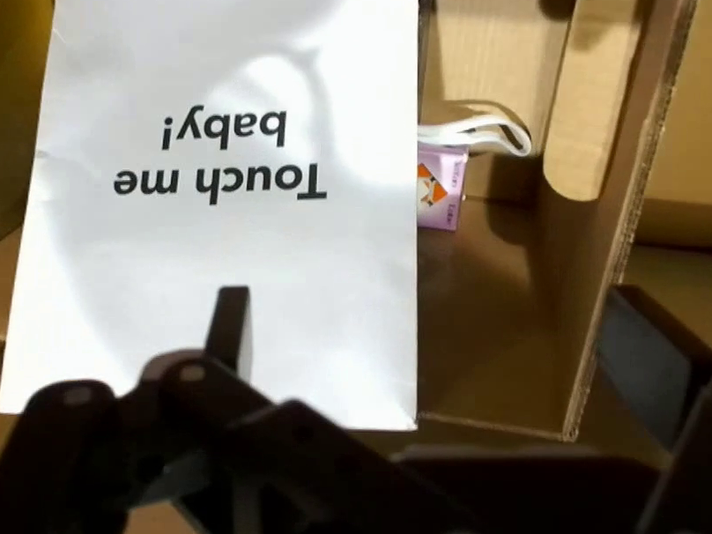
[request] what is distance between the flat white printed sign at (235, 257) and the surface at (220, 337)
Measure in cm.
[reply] They're about 23.6 centimetres apart.
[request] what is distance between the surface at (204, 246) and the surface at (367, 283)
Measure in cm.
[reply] They're about 9.7 centimetres apart.
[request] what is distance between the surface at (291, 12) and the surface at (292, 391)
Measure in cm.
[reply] They're about 23.0 centimetres apart.
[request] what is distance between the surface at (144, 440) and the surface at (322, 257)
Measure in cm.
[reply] They're about 24.7 centimetres apart.
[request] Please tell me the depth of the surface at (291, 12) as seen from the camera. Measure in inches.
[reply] Approximately 15.5 inches.
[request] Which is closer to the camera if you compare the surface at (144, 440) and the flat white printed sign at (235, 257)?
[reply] I'd say the surface at (144, 440).
